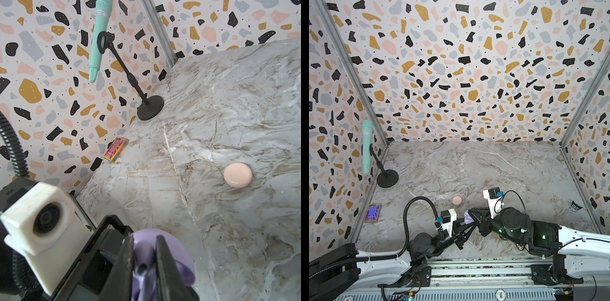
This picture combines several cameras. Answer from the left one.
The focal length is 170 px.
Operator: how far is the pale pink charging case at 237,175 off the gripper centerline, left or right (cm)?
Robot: 18.3 centimetres right
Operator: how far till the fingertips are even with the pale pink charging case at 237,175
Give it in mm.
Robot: 206 millimetres
